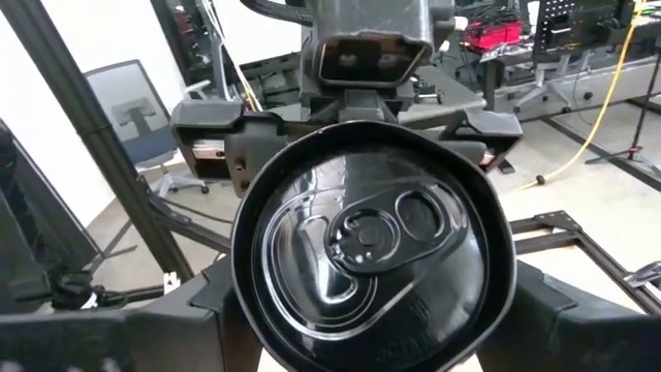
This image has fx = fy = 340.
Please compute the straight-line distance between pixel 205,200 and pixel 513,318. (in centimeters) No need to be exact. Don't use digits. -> Three hundred centimetres.
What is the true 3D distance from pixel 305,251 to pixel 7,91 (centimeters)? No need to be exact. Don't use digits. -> Two hundred eighty-five centimetres.
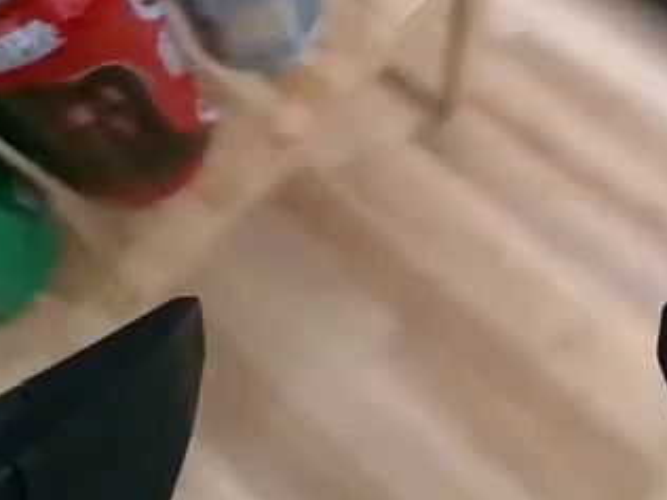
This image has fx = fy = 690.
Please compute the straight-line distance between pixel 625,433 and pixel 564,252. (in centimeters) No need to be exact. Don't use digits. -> Eleven centimetres.
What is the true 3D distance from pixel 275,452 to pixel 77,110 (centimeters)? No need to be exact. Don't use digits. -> Twenty-six centimetres.
